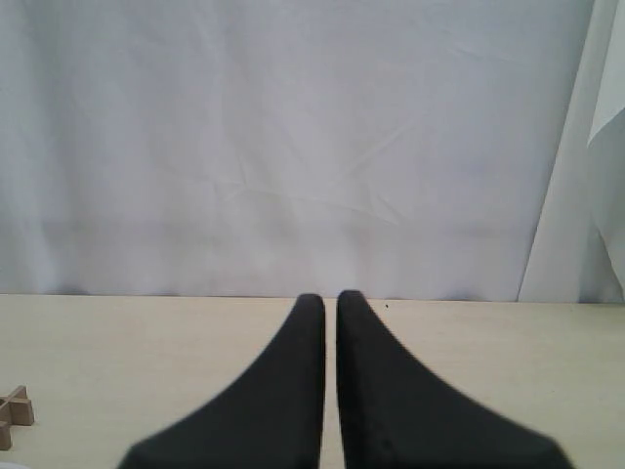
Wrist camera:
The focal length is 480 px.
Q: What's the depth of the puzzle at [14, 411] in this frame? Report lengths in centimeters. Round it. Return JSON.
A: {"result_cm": 46}
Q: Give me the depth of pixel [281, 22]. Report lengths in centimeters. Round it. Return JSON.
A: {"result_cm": 61}
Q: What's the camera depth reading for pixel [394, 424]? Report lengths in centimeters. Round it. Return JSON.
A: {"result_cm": 6}
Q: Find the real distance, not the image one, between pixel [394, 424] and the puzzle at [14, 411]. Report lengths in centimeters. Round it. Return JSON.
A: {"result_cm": 52}
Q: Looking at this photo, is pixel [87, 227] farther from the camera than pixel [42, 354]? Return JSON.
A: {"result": true}
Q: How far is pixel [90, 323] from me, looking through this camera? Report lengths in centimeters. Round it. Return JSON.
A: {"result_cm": 66}
